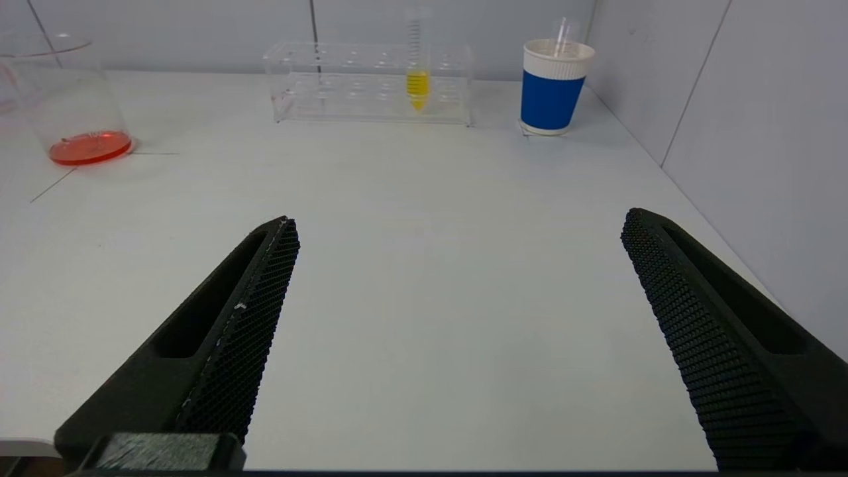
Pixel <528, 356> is 0 cm above the tabletop.
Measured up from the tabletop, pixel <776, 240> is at 3 cm.
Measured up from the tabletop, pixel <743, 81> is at 11 cm.
